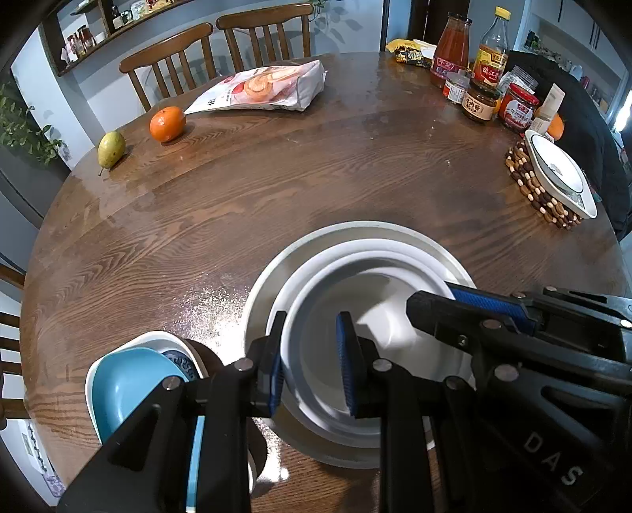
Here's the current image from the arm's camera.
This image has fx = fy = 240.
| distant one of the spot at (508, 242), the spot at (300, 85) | The spot at (300, 85) |
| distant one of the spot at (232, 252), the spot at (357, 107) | The spot at (357, 107) |
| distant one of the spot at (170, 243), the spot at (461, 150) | The spot at (461, 150) |
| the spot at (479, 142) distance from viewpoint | 11 inches |
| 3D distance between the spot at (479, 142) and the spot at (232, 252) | 15 inches |
